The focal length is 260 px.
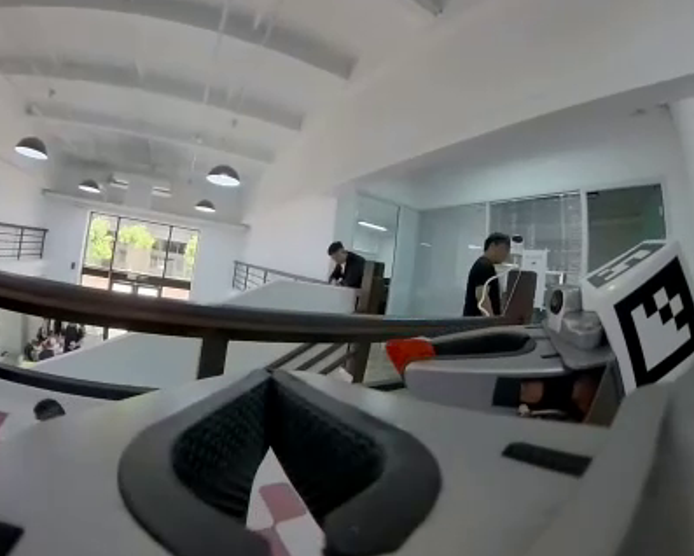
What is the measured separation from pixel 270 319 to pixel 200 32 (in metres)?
3.423

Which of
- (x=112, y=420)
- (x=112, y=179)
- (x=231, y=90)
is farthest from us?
(x=112, y=179)

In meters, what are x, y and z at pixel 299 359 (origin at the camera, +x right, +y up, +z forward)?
(-0.385, -0.712, 2.250)

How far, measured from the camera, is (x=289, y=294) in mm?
2211

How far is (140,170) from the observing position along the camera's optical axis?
4410 millimetres

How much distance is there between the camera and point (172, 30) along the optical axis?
176.8 centimetres

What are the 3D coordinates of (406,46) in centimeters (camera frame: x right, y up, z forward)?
(77.7, 232.9, 221.7)

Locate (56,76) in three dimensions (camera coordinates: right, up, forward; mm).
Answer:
(-3934, 2902, 1579)

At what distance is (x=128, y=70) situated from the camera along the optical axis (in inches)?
87.19

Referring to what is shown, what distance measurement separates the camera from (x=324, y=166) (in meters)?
3.420

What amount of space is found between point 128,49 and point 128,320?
4.023m

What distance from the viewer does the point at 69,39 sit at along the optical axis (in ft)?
4.121

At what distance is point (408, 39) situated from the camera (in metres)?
2.241

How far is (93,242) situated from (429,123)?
6.629 meters

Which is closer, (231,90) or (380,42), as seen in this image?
(380,42)

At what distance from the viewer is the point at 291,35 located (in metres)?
2.270

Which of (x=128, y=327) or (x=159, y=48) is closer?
(x=128, y=327)

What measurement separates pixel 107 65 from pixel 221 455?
189.83 inches

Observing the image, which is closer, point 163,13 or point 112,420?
point 112,420

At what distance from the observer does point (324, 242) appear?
11.948ft

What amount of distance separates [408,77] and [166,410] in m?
3.010

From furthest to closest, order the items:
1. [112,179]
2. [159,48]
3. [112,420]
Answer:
[112,179], [159,48], [112,420]

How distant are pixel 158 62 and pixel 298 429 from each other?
4.342 m
